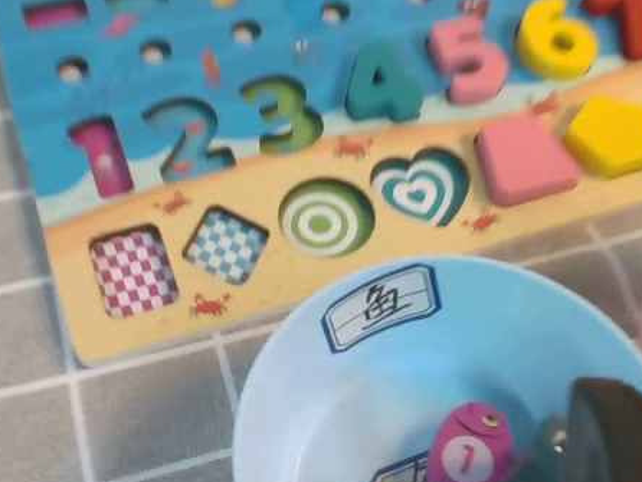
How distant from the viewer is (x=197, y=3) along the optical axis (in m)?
0.37

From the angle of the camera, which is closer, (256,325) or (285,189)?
(256,325)

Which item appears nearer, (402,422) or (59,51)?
(402,422)

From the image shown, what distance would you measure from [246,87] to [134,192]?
0.213ft

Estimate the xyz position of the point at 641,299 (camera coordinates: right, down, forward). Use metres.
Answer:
(0.112, 0.021, 0.304)

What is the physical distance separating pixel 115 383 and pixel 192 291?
3.8cm

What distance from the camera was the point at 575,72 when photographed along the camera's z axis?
1.147 feet

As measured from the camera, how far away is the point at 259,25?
36.3 centimetres

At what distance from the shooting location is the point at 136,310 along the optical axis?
292 mm

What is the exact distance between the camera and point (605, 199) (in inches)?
12.72

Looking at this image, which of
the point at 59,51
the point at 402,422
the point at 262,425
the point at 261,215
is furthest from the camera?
the point at 59,51

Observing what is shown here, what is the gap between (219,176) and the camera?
12.58 inches

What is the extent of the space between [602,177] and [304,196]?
0.11 m

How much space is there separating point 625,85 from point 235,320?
0.18 meters

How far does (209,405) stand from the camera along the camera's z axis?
27.7 cm

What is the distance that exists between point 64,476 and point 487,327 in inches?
5.36

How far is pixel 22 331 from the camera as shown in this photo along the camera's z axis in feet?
0.95

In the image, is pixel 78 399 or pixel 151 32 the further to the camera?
pixel 151 32

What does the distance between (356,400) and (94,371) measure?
85mm

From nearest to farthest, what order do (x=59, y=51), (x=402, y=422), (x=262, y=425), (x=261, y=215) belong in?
1. (x=262, y=425)
2. (x=402, y=422)
3. (x=261, y=215)
4. (x=59, y=51)

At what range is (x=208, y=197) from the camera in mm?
314

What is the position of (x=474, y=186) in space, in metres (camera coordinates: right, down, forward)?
(0.057, -0.020, 0.323)

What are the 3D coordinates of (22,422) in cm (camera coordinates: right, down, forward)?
(-9.2, 5.6, 27.2)
